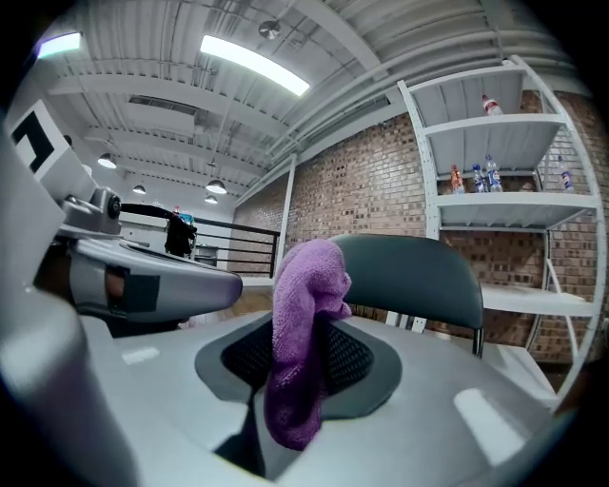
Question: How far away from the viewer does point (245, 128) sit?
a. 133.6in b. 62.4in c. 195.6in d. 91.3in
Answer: d.

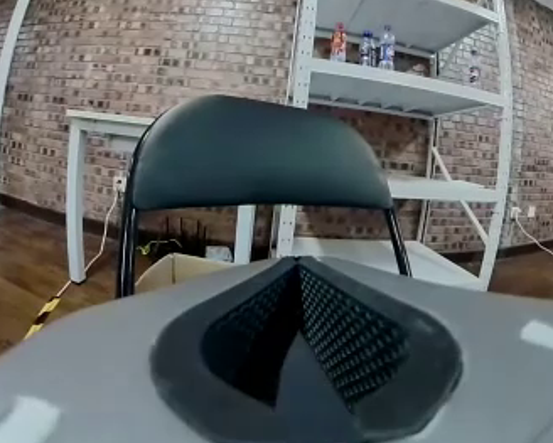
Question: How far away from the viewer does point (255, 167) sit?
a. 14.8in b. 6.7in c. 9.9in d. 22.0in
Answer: a.

